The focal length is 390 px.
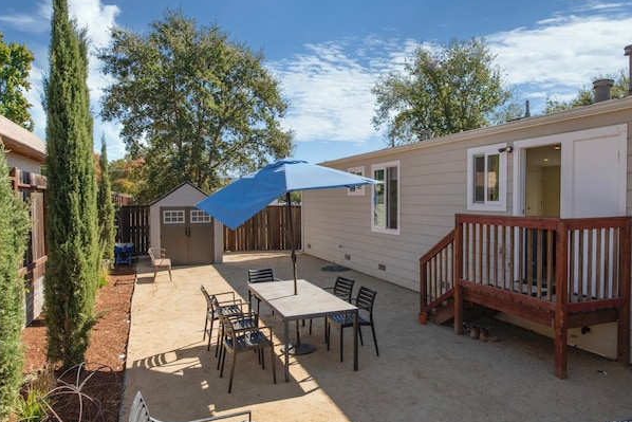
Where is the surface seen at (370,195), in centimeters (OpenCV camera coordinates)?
(139, -40, 995)

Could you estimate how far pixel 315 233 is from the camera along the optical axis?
538 inches

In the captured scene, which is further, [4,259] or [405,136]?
[405,136]

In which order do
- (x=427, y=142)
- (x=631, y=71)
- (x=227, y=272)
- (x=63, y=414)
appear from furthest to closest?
(x=227, y=272), (x=427, y=142), (x=631, y=71), (x=63, y=414)

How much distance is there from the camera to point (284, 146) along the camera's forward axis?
17.6 meters

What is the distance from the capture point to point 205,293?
4981mm

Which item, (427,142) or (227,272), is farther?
(227,272)

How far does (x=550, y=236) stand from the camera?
431 cm

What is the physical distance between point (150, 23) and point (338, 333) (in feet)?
50.9

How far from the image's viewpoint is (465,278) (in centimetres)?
569

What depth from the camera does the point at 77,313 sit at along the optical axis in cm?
405

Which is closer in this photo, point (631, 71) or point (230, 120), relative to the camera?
point (631, 71)

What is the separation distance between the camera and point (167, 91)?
15434 millimetres

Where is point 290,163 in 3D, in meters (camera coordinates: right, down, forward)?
(-0.34, -0.62, 5.11)

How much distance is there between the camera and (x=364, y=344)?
17.4 ft

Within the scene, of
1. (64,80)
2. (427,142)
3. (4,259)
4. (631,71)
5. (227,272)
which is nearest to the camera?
(4,259)

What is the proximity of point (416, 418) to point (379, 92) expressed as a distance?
2175 centimetres

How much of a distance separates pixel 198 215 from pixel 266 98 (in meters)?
7.27

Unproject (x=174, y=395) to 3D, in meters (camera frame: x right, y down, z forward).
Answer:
(-1.42, 1.85, 3.88)

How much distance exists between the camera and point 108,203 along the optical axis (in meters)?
10.5

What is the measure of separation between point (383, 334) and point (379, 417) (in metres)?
2.25

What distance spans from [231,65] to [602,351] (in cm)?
1568

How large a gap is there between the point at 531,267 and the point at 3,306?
502 centimetres
